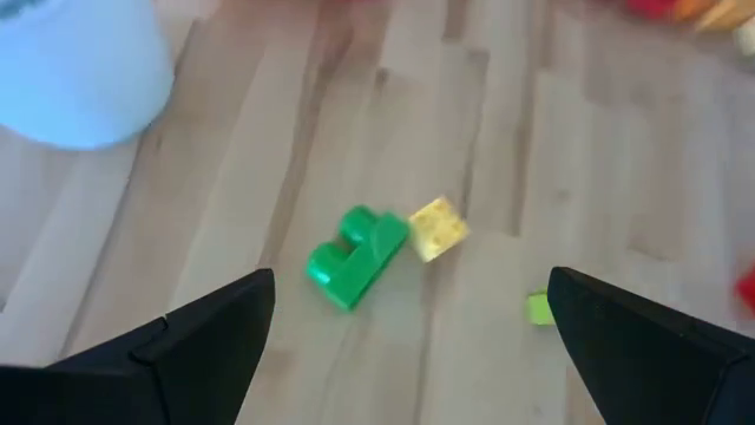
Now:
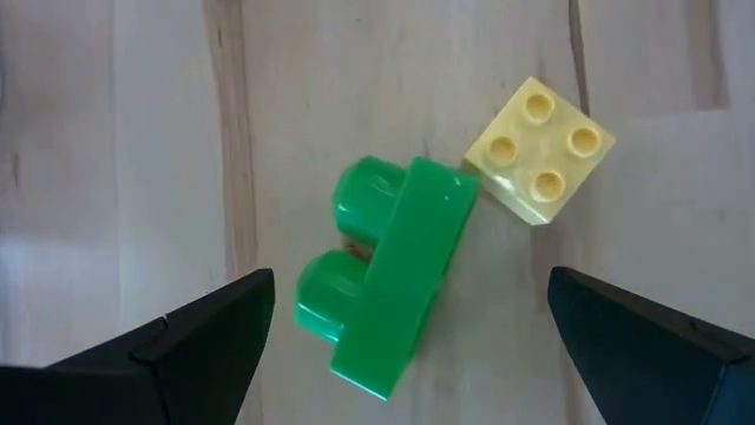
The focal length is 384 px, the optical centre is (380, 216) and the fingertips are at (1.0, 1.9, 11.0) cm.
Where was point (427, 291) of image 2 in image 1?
[370, 274]
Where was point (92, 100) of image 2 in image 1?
[221, 127]
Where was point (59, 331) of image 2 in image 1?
[145, 257]
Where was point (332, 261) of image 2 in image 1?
[332, 247]
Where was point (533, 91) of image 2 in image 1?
[441, 201]
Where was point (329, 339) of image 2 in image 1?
[324, 280]
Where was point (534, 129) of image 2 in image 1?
[437, 216]
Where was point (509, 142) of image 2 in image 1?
[424, 218]
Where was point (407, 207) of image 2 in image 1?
[375, 234]
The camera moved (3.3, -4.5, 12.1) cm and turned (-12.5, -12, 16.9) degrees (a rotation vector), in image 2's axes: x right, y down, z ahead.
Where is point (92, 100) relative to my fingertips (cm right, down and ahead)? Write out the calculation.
Match in image 1: (221, 127)
Lens distortion: small
Corrected for the turn = (221, 127) rotated by (12.5, 12, -16.9) degrees = (271, 83)
Disparity in x = 271 - 92 = 179 px
Pixels from centre = 271 - 380 = -109 px
Depth = (focal length * move right - pixels from centre * move ahead) / disparity = (384 * 3.3 - (-109) * 12.1) / 179 = (1267.2 - (-1318.9)) / 179 = 2586.1 / 179 = 14.4 cm
Right of the camera = (x - centre x) * depth / focal length = (92 - 380) * 14.4 / 384 = -10.8 cm
Down from the camera = (y - centre y) * depth / focal length = (100 - 216) * 14.4 / 384 = -4.4 cm
Offset = (right, down, depth) - fingertips = (-10.8, -4.4, 14.4) - (1.0, 1.9, 11.0) = (-11.8, -6.3, 3.4) cm
Would closing now pinch that exact spot? no
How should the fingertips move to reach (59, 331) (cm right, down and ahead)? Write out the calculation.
Match in image 1: (145, 257)
Lens distortion: small
Corrected for the turn = (145, 257) rotated by (12.5, 12, -16.9) degrees = (254, 223)
Disparity in x = 254 - 59 = 195 px
Pixels from centre = 254 - 380 = -126 px
Depth = (focal length * move right - pixels from centre * move ahead) / disparity = (384 * 3.3 - (-126) * 12.1) / 195 = (1267.2 - (-1524.6)) / 195 = 2791.8 / 195 = 14.3 cm
Right of the camera = (x - centre x) * depth / focal length = (59 - 380) * 14.3 / 384 = -12.0 cm
Down from the camera = (y - centre y) * depth / focal length = (331 - 216) * 14.3 / 384 = 4.3 cm
Offset = (right, down, depth) - fingertips = (-12.0, 4.3, 14.3) - (1.0, 1.9, 11.0) = (-13.0, 2.4, 3.3) cm
Would closing now pinch that exact spot? no
